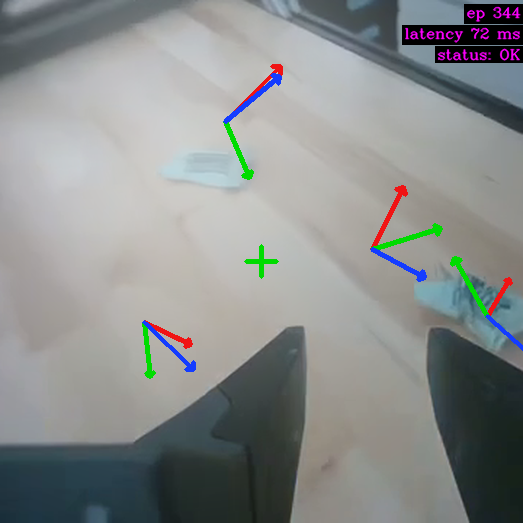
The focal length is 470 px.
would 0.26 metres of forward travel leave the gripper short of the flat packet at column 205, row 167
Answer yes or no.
no
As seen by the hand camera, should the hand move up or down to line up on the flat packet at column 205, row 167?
Up from the camera's view.
